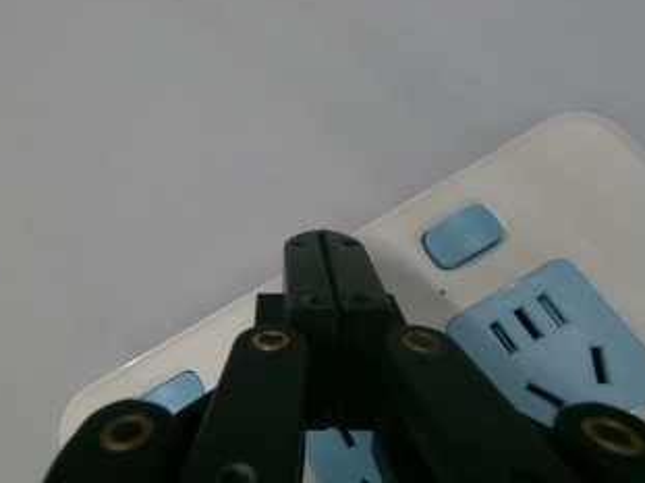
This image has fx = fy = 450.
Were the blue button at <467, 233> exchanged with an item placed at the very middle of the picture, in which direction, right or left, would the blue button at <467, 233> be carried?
left
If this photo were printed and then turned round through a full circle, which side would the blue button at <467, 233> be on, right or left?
right
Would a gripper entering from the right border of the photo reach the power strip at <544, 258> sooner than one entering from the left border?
yes
